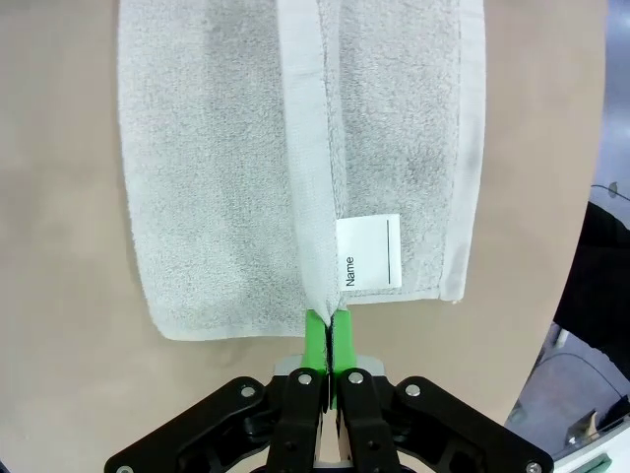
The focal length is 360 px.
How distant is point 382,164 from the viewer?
18.5 cm

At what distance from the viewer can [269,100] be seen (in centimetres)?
16.6

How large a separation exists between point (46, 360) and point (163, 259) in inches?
5.59

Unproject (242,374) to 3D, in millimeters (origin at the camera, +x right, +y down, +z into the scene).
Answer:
(-49, 87, 226)

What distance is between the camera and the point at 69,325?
0.197m

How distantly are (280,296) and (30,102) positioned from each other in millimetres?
190

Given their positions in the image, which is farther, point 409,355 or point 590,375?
point 590,375

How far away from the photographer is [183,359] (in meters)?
0.216

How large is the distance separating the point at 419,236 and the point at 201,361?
159 mm

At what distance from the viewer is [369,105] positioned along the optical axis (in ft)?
0.567

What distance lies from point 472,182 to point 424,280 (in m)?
0.067

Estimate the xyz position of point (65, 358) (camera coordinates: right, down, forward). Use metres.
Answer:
(-0.183, 0.083, 0.206)

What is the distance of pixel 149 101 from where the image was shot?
15.7cm

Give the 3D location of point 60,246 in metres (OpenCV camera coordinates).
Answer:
(-0.154, 0.001, 0.177)

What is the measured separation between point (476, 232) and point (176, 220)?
0.583ft

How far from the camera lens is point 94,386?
0.714 feet

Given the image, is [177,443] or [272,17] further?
[272,17]

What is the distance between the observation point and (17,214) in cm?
16.5

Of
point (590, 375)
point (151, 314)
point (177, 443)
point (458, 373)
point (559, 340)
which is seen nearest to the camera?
point (177, 443)

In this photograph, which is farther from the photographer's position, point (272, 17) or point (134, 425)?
point (134, 425)

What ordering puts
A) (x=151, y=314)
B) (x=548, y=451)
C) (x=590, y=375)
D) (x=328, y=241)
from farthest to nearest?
(x=548, y=451) → (x=590, y=375) → (x=151, y=314) → (x=328, y=241)

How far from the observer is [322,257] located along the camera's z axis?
0.471 feet

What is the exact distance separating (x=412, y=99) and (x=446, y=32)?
45 millimetres
